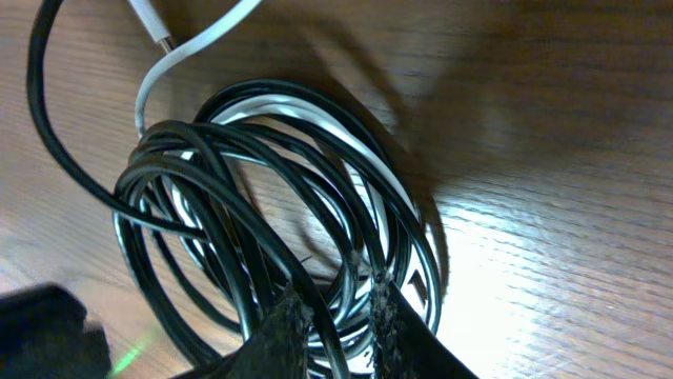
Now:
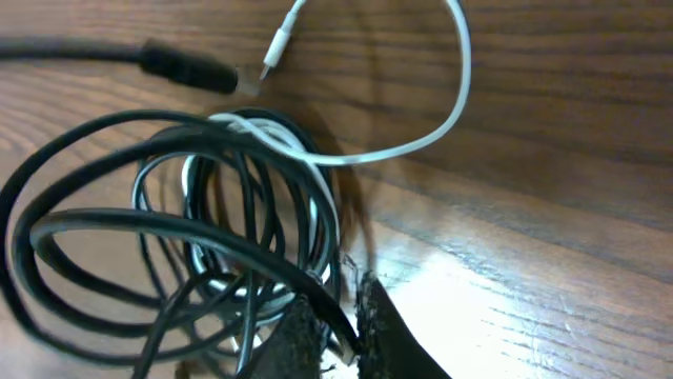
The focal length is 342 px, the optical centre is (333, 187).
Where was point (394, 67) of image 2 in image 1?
out of view
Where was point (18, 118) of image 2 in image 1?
out of view
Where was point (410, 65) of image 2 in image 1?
out of view
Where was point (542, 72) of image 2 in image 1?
out of view
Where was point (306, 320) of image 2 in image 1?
on the gripper
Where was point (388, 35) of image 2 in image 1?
out of view
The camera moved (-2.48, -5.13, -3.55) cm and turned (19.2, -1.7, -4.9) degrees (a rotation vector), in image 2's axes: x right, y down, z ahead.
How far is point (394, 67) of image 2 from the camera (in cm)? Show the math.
In image 1: out of view, so can't triangulate
Estimated depth ≈ 13.8 cm
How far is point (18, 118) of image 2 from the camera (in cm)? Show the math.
In image 1: out of view, so can't triangulate
Estimated depth ≈ 30.1 cm
